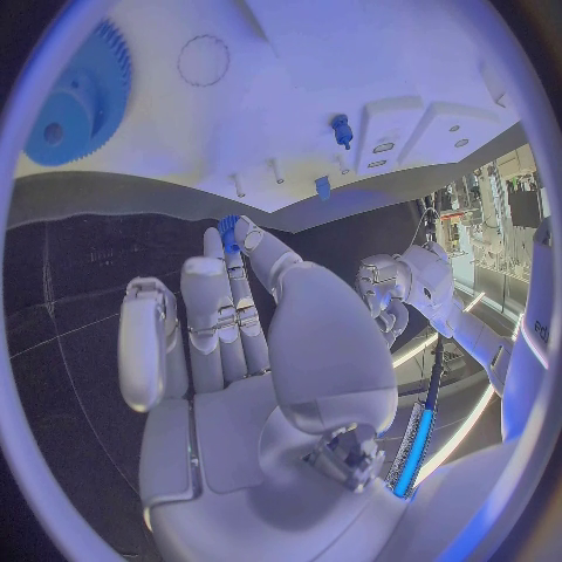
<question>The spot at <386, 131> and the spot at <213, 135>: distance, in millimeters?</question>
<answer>150</answer>
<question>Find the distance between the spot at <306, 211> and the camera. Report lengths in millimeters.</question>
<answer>388</answer>
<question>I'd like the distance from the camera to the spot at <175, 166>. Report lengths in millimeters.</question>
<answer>104</answer>
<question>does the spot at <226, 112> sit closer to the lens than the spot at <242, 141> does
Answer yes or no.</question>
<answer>Yes</answer>
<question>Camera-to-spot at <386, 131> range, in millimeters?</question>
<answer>99</answer>
